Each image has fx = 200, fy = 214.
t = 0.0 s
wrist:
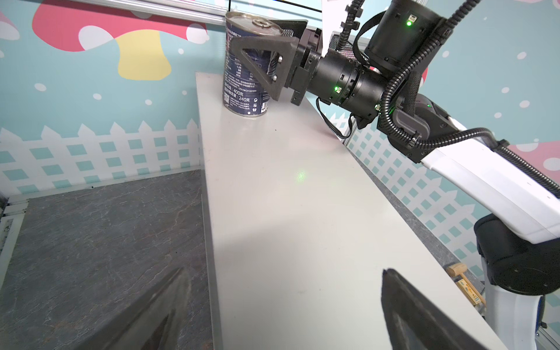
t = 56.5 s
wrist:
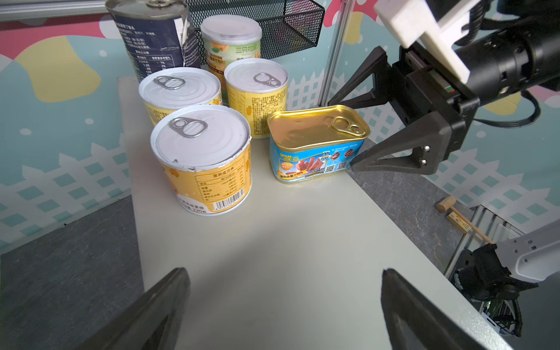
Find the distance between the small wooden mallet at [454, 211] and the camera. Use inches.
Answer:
about 24.7 in
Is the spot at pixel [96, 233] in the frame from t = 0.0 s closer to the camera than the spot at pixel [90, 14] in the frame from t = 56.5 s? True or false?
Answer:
false
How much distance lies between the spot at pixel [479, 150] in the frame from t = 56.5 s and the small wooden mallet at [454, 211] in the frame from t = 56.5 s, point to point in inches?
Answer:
about 7.7 in
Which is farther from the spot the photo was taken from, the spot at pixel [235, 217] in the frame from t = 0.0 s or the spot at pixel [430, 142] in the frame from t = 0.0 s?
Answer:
the spot at pixel [430, 142] in the frame from t = 0.0 s
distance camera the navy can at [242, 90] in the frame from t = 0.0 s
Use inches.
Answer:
about 10.7 in
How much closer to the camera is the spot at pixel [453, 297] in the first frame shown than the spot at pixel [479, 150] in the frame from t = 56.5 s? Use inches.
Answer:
17.2 in
